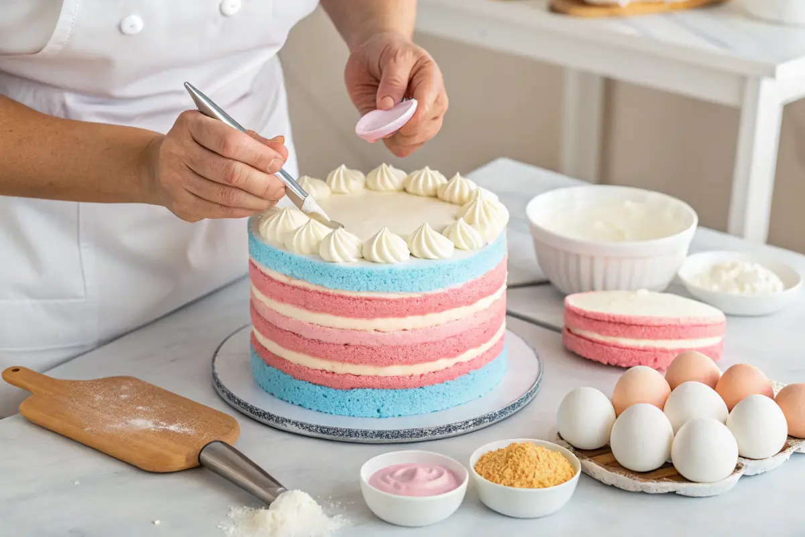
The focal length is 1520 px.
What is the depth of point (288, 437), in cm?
119.3
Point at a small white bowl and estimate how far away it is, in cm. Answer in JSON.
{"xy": [608, 255], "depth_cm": 136.2}
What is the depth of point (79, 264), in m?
1.349
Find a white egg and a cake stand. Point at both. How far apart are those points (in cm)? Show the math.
White egg: at (641, 438), depth ≈ 110.2 cm
Cake stand: at (374, 428), depth ≈ 118.3 cm
Offset across the image ≈ 19.6 cm
Depth offset = 118.3 - 110.2 = 8.1 cm
Total distance = √(offset across the image² + depth offset²) = √(19.6² + 8.1²) = 21.2 cm
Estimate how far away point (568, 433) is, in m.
1.138
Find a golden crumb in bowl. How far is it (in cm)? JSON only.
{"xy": [524, 466], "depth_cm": 108.7}
